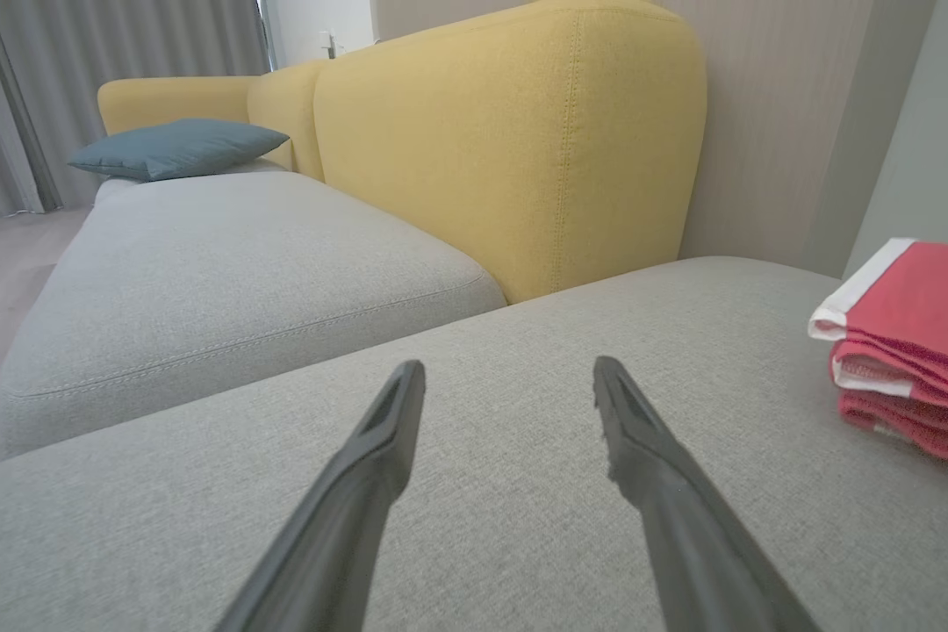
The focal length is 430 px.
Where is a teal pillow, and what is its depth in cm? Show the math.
Location: (188, 147)
Edges: (69, 160), (287, 136)
Size in pixels = sqrt((287 - 69)^2 + (160 - 136)^2) = 219 px
Physical size: about 67.4 cm
Distance = focal length * physical size / size in pixels = 430 * 67.4 / 219 = 132.3 cm
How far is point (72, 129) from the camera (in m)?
2.45
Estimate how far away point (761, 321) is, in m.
0.37
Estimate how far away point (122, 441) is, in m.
0.25
